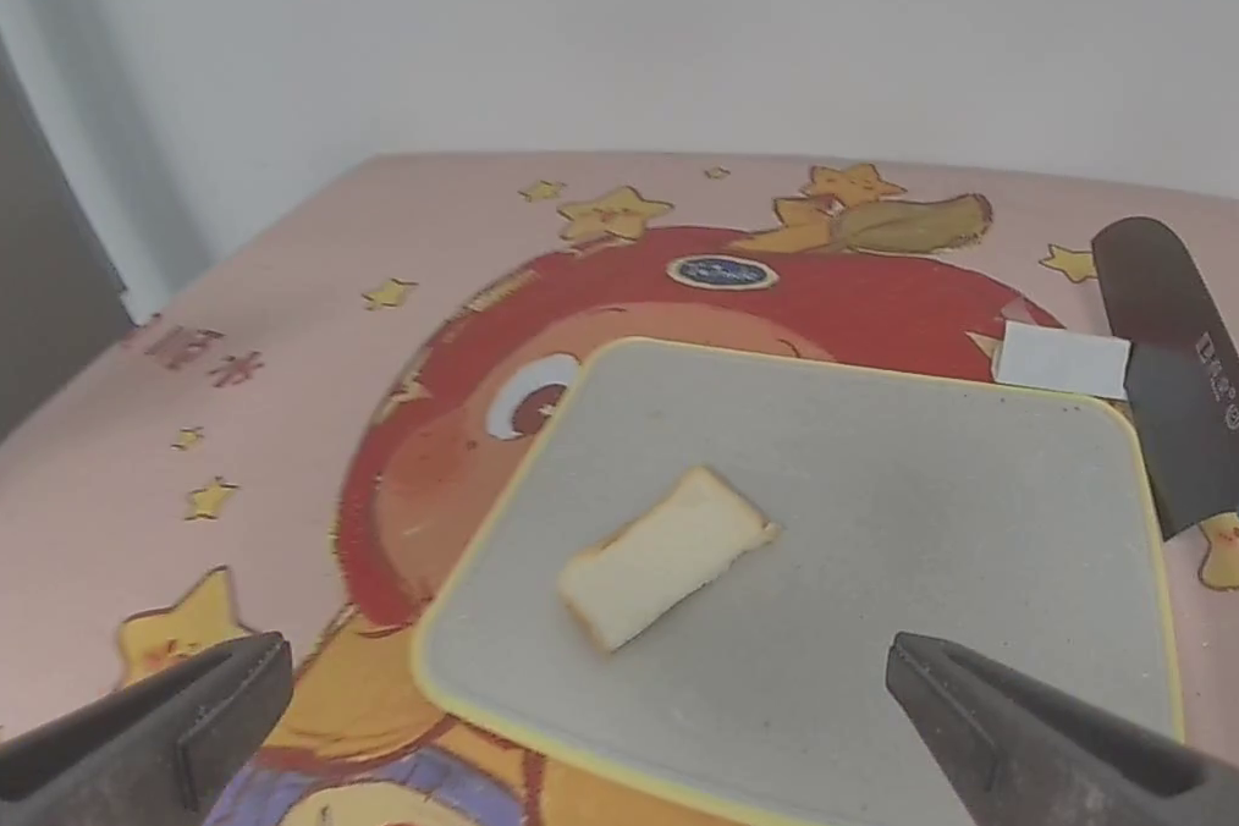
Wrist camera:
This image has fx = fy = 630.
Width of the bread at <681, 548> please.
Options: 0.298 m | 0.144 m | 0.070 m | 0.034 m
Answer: 0.034 m
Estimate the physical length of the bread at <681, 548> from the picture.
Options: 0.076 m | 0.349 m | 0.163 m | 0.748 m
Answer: 0.076 m
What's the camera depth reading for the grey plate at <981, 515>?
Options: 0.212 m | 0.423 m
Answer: 0.212 m
